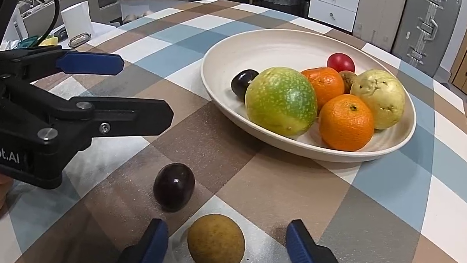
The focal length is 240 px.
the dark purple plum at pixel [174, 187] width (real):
2cm.
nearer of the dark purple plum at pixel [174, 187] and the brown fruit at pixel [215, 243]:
The brown fruit.
